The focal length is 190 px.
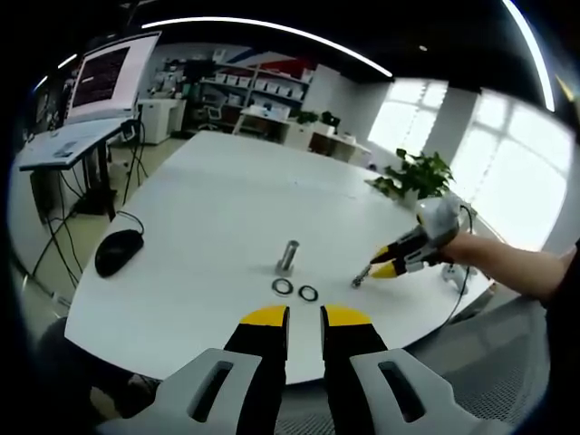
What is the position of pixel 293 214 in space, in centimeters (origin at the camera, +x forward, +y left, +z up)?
(50.8, 2.3, 1.8)

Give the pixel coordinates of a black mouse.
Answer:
(120, 252)

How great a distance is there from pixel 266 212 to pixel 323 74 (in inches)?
233.02

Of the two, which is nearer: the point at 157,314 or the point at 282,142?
the point at 157,314

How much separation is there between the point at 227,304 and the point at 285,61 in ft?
19.84

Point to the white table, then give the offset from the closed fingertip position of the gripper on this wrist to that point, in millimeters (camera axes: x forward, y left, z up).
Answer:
[227, 200], offset (336, 185, 102)

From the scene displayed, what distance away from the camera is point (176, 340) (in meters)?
0.17

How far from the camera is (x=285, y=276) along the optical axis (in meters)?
0.33

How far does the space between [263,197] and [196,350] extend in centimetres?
42.5

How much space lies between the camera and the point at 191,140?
29.99 inches

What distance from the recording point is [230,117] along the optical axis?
4.50 meters

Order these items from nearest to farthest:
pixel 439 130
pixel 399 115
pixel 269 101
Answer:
pixel 439 130 → pixel 399 115 → pixel 269 101

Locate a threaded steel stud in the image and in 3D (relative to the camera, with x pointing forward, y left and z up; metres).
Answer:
(289,256), at (0.311, 0.020, -0.057)

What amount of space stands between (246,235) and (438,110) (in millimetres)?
3801

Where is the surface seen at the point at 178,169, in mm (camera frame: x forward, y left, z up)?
(509, 399, 167)

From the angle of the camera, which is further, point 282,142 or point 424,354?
point 282,142

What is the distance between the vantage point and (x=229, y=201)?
18.00 inches

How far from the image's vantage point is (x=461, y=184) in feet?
6.54

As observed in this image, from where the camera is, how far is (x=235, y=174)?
59.5 centimetres

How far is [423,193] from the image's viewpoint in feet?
2.78

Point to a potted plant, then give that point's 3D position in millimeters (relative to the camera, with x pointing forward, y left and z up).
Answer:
[417, 172], at (860, -608, 255)
